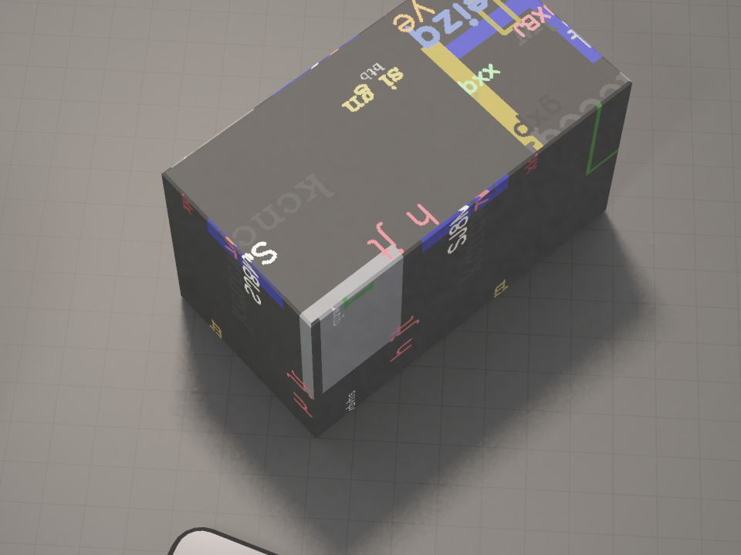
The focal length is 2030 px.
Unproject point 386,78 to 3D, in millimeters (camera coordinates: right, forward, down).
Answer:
(5, 600, -59)

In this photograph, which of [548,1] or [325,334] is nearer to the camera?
[325,334]

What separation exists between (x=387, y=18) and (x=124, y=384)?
5.52 inches

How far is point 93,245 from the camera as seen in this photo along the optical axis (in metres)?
0.66

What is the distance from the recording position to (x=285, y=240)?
1.880 ft

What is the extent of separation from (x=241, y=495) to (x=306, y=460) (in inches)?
0.89

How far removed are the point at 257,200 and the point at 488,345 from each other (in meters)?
0.10

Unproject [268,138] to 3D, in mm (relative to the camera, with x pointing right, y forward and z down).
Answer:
(-30, 590, -40)

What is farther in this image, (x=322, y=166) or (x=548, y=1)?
(x=548, y=1)

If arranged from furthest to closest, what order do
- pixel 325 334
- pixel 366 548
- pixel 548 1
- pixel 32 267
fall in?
pixel 548 1, pixel 32 267, pixel 366 548, pixel 325 334

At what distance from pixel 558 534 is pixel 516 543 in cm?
1.3

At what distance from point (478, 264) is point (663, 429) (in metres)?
0.08

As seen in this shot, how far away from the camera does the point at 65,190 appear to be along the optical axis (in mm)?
669

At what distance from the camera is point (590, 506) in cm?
61.5

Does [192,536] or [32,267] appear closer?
[192,536]

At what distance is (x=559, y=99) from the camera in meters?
0.60

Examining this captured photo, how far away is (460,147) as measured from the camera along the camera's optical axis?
0.59 meters

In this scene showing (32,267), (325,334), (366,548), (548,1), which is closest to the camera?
(325,334)

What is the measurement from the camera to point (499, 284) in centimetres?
64.3

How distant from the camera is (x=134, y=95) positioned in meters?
0.69

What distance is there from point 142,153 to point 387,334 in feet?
0.40

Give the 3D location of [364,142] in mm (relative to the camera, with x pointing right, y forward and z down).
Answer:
(-2, 589, -39)

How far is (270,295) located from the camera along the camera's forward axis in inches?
22.52
